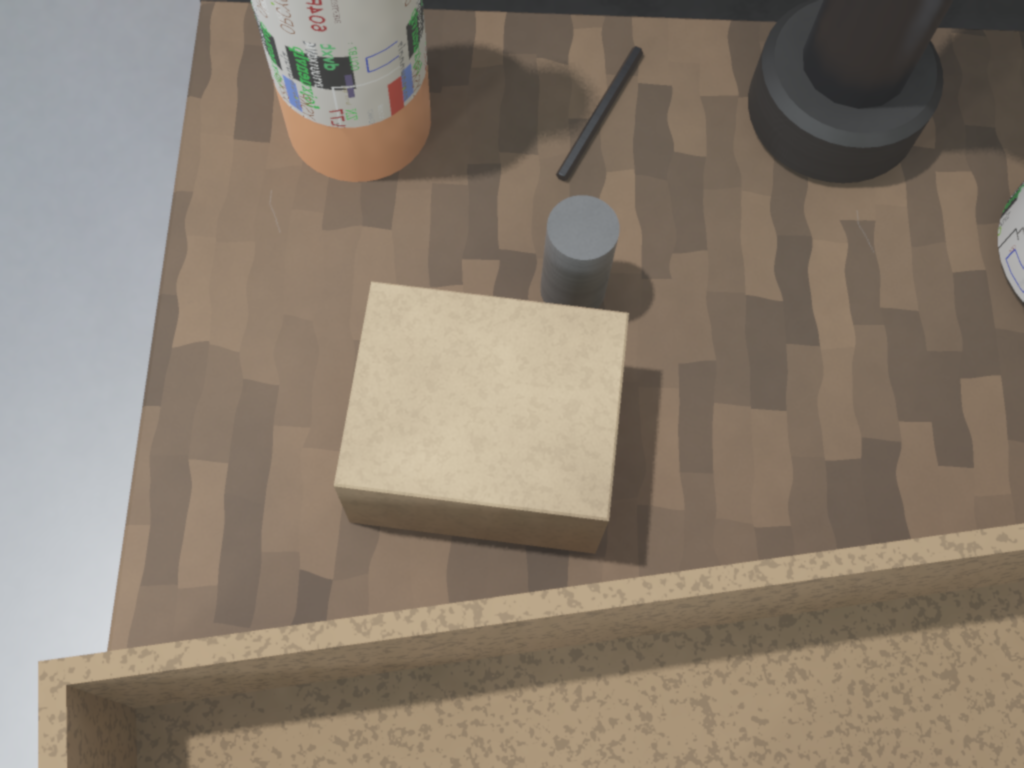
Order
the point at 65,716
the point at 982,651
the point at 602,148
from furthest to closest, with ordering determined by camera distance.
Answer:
1. the point at 602,148
2. the point at 982,651
3. the point at 65,716

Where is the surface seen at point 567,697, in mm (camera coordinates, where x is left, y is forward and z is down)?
(-19, 407, 109)

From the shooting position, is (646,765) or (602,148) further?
(602,148)

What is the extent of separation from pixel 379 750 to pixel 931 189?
0.313 metres

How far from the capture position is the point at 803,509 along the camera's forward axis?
436 millimetres

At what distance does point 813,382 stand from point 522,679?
0.160m

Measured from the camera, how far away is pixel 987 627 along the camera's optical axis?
0.419 meters

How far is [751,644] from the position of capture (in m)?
0.415

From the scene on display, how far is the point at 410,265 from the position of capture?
0.467 m

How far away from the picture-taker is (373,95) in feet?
1.402

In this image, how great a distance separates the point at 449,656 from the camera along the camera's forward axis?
394 mm

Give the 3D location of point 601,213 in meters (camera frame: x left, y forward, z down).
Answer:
(-0.032, 0.420, -0.061)

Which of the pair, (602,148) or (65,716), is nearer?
(65,716)

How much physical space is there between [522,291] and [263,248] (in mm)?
105

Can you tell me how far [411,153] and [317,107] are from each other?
0.056 m

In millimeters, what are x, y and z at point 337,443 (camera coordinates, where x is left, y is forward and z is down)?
(66, 440, 22)

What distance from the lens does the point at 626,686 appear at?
0.409 m

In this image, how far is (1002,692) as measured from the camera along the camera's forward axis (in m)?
0.411

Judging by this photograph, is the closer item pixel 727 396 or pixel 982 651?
pixel 982 651

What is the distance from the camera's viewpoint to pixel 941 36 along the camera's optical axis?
1.683ft

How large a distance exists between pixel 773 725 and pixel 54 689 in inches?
9.22

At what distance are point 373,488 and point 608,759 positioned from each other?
124 mm

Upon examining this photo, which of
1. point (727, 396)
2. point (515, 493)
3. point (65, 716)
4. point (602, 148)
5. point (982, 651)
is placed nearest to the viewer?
point (65, 716)
